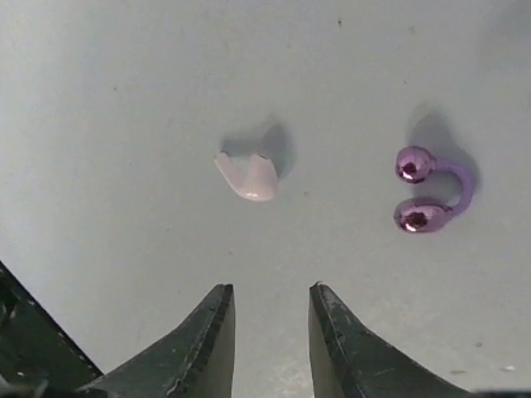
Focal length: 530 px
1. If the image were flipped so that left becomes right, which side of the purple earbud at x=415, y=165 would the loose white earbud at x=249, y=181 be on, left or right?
right
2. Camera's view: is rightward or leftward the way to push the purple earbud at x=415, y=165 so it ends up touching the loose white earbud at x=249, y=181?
leftward
